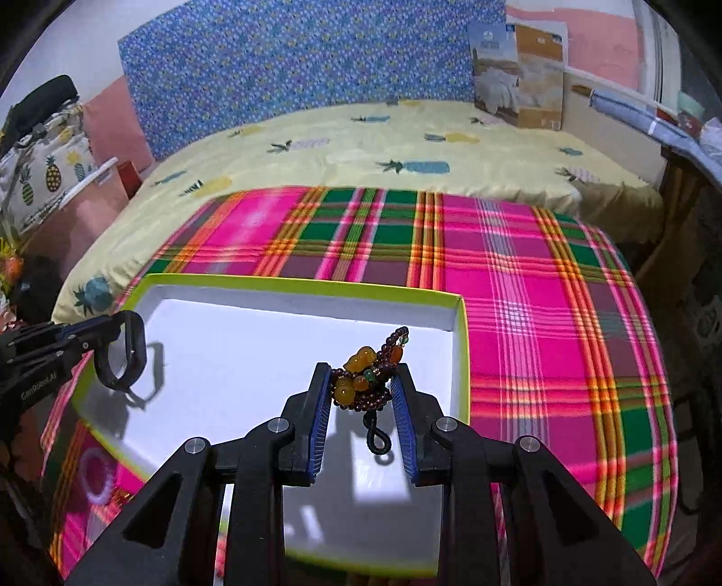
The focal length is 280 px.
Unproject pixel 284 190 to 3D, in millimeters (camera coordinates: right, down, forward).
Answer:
(-102, -153, 350)

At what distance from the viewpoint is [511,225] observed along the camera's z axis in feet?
0.84

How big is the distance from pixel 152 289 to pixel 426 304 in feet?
0.83

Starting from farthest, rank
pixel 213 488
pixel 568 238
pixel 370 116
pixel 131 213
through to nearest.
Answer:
pixel 370 116
pixel 131 213
pixel 568 238
pixel 213 488

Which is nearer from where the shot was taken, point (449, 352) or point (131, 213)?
point (449, 352)

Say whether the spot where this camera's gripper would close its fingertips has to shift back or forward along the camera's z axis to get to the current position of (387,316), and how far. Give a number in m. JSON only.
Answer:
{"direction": "forward", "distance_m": 0.054}

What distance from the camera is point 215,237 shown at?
0.971ft

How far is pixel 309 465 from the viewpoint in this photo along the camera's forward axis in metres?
0.07

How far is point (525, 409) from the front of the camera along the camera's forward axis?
0.14 meters

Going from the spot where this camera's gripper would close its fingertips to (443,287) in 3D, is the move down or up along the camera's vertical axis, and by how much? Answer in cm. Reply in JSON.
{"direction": "up", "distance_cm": 4.8}

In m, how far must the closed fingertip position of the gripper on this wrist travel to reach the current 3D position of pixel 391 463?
0.05

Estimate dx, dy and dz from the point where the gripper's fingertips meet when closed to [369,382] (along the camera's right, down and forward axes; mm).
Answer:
(3, -4, -18)

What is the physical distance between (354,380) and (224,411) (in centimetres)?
10.3

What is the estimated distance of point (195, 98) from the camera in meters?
0.88

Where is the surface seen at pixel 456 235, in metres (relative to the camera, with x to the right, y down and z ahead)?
(0.095, -0.066, 0.254)

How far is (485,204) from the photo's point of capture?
288 mm

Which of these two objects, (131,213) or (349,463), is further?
(131,213)

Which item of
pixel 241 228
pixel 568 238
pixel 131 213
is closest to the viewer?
pixel 568 238

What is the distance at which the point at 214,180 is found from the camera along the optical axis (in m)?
0.64

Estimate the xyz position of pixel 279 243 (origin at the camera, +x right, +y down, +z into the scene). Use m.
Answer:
(-0.082, -0.060, 0.271)

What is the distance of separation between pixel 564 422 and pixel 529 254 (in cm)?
16.0

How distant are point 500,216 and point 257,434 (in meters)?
0.30

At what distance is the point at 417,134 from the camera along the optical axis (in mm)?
755

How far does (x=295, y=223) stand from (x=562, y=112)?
141.4cm

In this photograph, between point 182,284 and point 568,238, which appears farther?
point 568,238

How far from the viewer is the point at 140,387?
166 mm

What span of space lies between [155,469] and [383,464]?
153 millimetres
